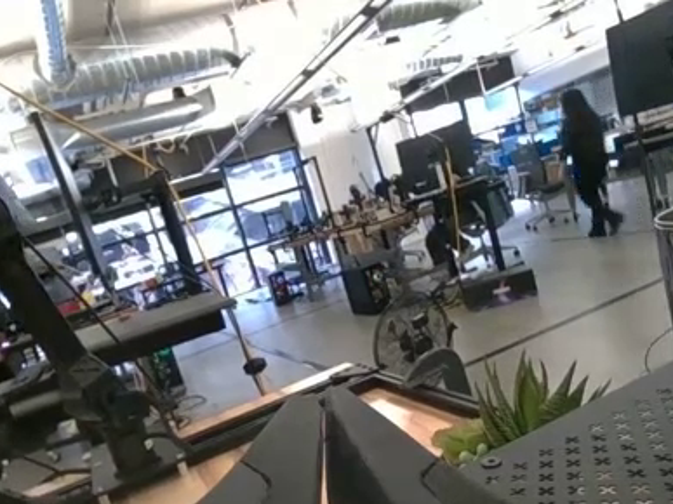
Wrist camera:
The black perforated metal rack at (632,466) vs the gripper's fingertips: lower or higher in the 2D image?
The black perforated metal rack at (632,466) is lower in the 2D image.
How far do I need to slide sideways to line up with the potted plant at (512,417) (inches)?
Close to 6.4 in to the right.
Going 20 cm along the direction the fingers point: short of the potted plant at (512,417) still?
yep
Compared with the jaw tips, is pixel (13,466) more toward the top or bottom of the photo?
Pixel (13,466) is nearer the bottom of the photo than the jaw tips.
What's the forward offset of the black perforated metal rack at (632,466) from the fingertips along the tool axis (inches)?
The black perforated metal rack at (632,466): 4.1 in.
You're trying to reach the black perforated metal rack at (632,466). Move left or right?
Looks like right.
